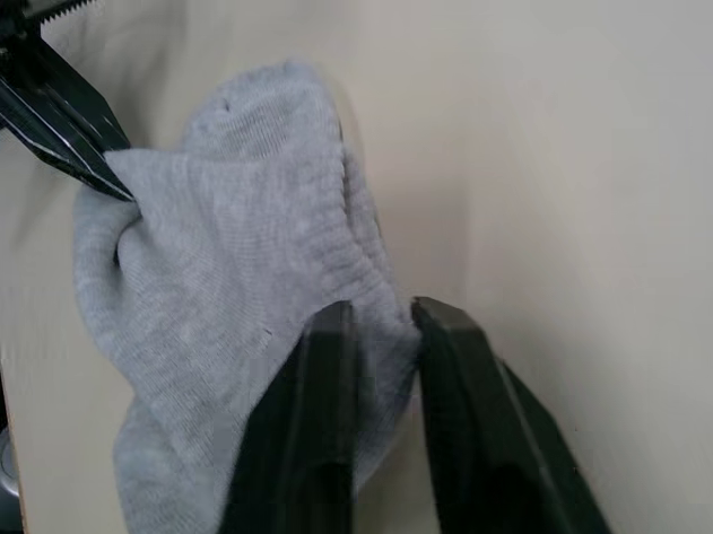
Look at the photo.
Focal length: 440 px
> I'd like to know the distance between point x=476, y=130 and the socks near x=224, y=256.
A) 119 mm B) 82 mm C) 172 mm D) 249 mm
B) 82 mm
> 290 mm — is point x=452, y=143 closer than that to the camera?
A) No B) Yes
B) Yes
> Kindly provide the distance between point x=286, y=72 and point x=668, y=341.
A) 139 mm B) 98 mm
A) 139 mm
> is the socks near x=224, y=256 closer than 200 mm to the camera
A) No B) Yes
B) Yes
> Say which is nearer to the lens: point x=286, y=72 or point x=420, y=374.
A) point x=420, y=374 B) point x=286, y=72
A) point x=420, y=374
> Tell me how far into the scene point x=476, y=130 sits, measured from the camera.
A) 65 mm B) 243 mm C) 126 mm D) 471 mm
C) 126 mm
> What's the camera depth reading for point x=171, y=219?
A) 149 mm B) 71 mm
A) 149 mm
